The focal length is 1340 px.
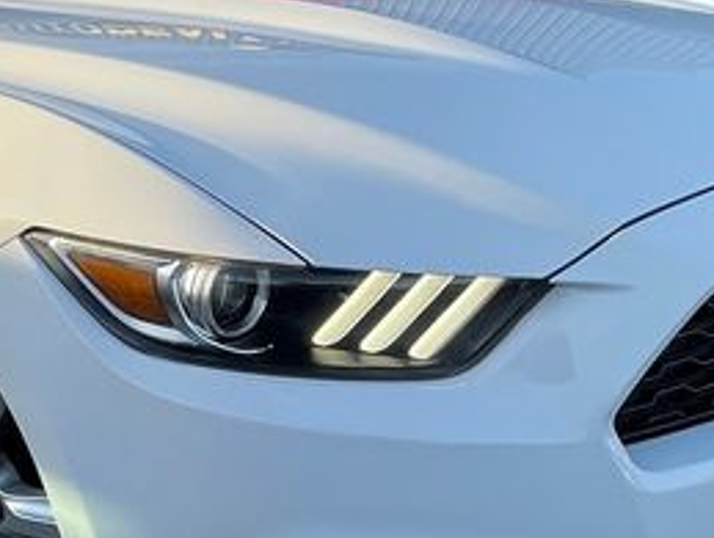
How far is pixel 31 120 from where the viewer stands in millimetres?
1765

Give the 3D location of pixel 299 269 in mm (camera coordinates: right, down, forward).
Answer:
(-69, 0, 1585)

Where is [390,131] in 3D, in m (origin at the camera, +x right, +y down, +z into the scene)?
(0.04, -0.17, 1.71)

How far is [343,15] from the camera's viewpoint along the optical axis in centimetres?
222

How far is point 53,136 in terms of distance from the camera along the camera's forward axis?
173 centimetres

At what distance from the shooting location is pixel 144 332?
1.62 m

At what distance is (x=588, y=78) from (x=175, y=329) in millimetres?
707

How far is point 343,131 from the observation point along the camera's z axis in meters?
1.70

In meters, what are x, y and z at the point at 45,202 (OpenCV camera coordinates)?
(-0.40, -0.09, 1.69)

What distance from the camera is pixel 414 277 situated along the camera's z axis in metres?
1.60

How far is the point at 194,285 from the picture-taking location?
5.25 feet

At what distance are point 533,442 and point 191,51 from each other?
79 cm

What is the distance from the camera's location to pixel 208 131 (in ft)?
5.60

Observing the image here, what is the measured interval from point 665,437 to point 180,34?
0.96 m

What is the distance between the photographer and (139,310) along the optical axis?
64.1 inches

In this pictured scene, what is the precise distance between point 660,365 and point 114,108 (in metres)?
0.77
